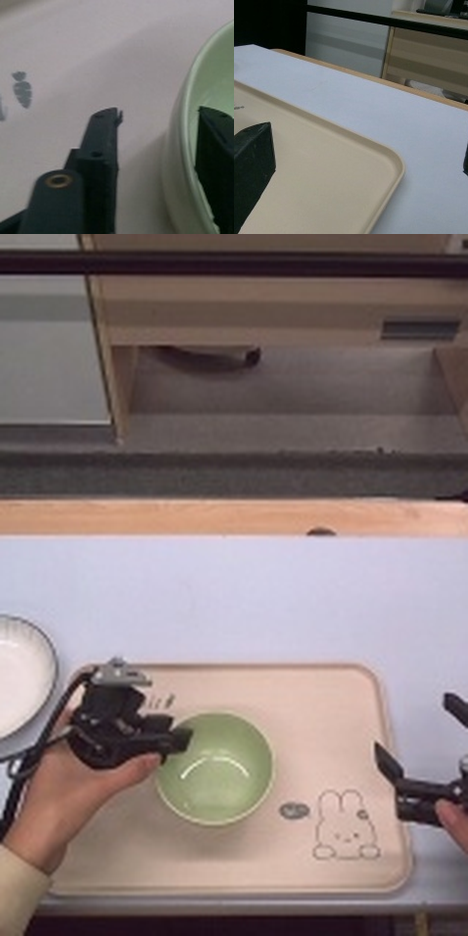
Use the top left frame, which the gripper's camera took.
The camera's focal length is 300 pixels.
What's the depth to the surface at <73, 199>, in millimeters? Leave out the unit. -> 64
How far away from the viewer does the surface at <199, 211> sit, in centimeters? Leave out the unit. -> 7.0
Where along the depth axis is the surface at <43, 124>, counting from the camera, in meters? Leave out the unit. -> 0.141
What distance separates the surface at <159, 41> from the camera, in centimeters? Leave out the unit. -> 17.8
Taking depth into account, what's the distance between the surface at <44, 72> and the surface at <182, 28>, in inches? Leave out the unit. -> 3.6
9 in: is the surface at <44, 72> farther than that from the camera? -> no
